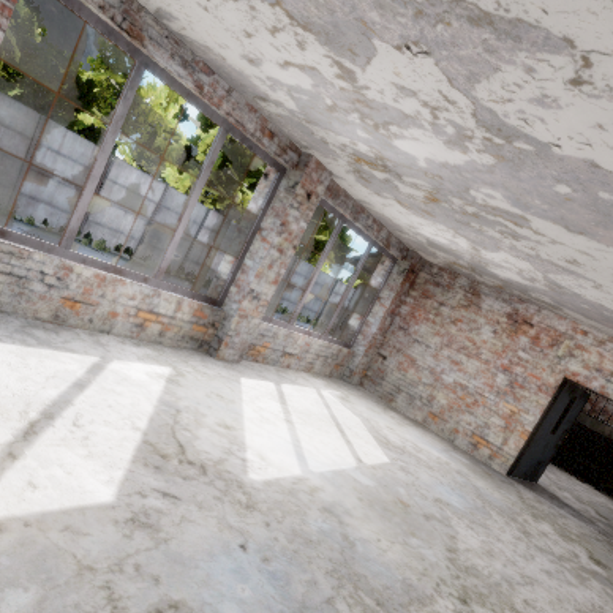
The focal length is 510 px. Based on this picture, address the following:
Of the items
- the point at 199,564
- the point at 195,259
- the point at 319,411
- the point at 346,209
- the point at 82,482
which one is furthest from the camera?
the point at 195,259

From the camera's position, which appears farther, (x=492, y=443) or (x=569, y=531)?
(x=492, y=443)

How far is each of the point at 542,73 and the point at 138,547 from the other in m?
3.33

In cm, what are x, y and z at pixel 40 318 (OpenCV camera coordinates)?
(-281, 15, 527)

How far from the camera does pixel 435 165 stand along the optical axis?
5.14 metres

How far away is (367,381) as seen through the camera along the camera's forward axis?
455 inches

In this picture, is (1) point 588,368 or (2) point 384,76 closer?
(2) point 384,76

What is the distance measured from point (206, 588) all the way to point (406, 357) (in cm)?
914

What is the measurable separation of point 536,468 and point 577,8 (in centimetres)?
997

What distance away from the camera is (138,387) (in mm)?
4796

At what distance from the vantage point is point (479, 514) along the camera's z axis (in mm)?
6262

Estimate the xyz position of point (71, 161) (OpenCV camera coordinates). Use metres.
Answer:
(-9.03, -5.43, 19.81)

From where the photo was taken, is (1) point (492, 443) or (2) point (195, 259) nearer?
(1) point (492, 443)

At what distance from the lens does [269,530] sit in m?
3.39

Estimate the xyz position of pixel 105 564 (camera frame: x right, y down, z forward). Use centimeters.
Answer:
(-98, 126, 232)

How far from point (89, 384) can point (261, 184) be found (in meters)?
4.28

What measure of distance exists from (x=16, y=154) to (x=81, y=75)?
961 centimetres

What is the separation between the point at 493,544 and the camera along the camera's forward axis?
5404 mm

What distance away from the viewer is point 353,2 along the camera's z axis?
10.3ft

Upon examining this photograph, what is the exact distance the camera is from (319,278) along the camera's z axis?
36.1 meters

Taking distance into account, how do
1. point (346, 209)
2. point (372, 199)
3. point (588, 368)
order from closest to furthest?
point (372, 199)
point (346, 209)
point (588, 368)

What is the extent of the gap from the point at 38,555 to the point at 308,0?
11.4 feet

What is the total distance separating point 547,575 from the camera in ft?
17.2
